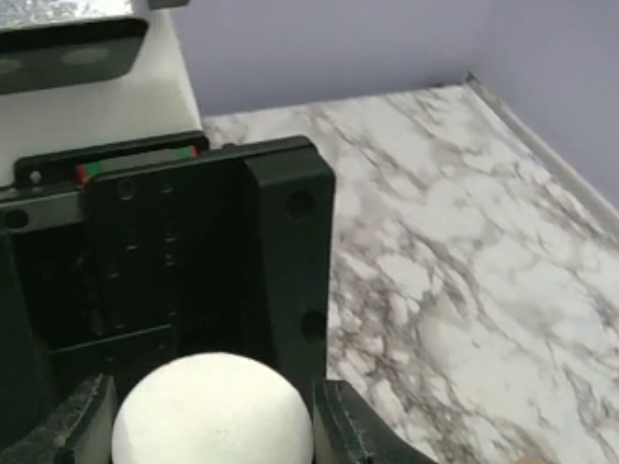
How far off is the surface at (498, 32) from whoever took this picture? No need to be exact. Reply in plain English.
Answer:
It's 95 cm away.
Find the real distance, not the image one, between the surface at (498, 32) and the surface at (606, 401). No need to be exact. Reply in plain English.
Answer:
approx 50 cm
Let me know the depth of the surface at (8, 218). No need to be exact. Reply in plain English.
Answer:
It's 17 cm away.
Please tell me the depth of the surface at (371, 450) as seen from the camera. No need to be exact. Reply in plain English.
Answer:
Roughly 10 cm.
